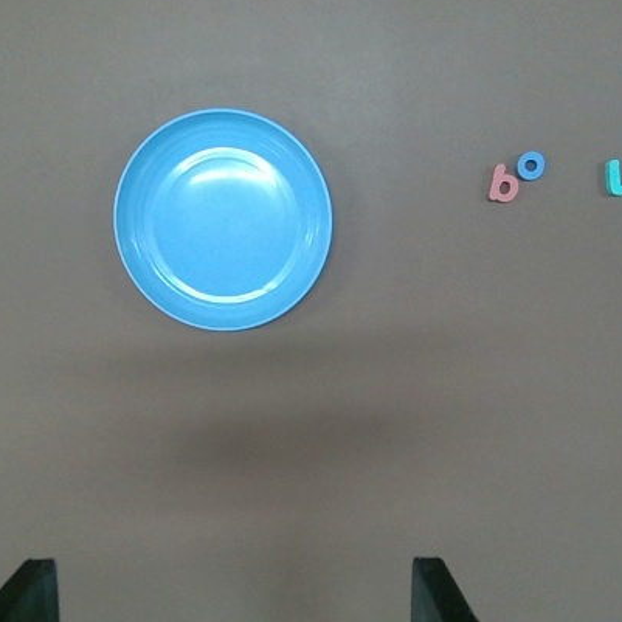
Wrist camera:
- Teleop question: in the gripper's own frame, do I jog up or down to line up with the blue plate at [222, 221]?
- up
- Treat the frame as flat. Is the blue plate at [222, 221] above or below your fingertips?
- above
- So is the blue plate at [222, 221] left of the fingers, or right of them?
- left
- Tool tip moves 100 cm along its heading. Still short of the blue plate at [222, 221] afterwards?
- no
